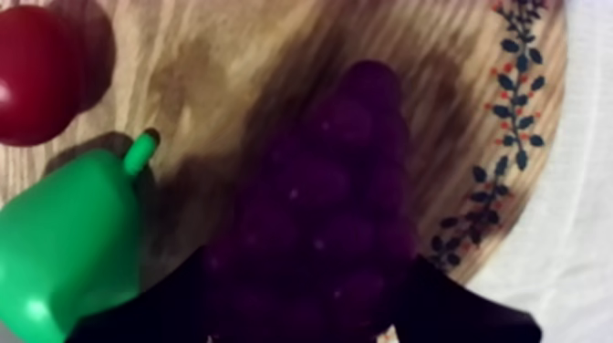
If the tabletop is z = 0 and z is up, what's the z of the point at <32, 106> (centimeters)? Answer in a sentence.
It's 3.6cm up.
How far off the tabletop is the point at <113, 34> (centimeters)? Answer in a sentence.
It's 0.0cm up.
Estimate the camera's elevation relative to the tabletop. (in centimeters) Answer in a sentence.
It's 11.7cm up.
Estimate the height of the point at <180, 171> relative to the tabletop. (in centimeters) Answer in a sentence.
Its height is 0.0cm.
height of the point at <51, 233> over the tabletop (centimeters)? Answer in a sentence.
Its height is 4.3cm.
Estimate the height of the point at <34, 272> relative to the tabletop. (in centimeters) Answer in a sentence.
Its height is 5.3cm.
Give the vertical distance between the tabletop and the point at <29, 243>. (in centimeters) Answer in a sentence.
It's 4.8cm up.
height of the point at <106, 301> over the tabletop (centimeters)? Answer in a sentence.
It's 4.1cm up.
